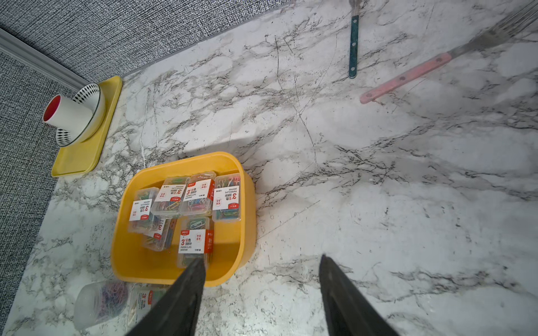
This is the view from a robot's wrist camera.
**Question:** What's the distance from my viewpoint to the teal-handled utensil at (x=353, y=46) in centimetres?
**Answer:** 31.9 cm

**Question:** What is the separation between the fingertips and the pink-handled fork at (x=407, y=75) in centimetres?
**Answer:** 31.9 cm

**Question:** The teal-handled utensil at (x=353, y=46), relative to the gripper: left side or right side?
**Answer:** right

**Question:** How far is the teal-handled utensil at (x=353, y=46) displaced vertically from the end effector's aim, in the end effector frame in centimetres?
**Answer:** 11.0 cm up

